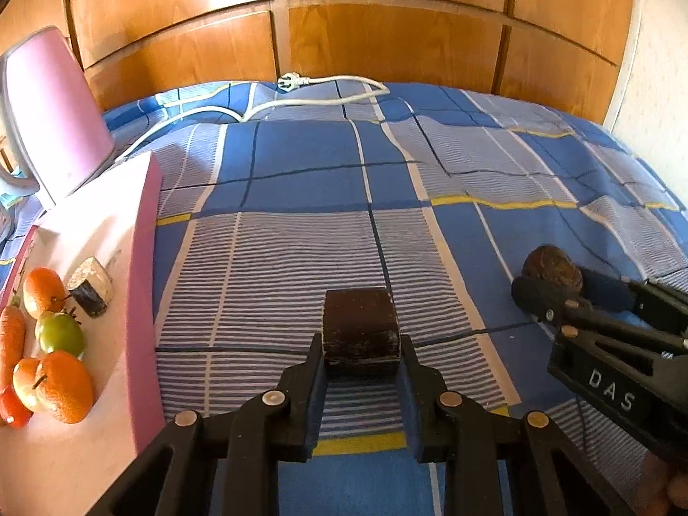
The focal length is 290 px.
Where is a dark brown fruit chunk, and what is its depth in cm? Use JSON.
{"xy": [360, 332], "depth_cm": 10.0}
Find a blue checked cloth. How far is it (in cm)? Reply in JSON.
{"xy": [315, 163], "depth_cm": 23.4}
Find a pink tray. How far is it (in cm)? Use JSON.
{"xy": [144, 244], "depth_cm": 14.9}
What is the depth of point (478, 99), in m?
0.374
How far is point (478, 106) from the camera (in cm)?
35.4
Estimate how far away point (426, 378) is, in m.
0.087
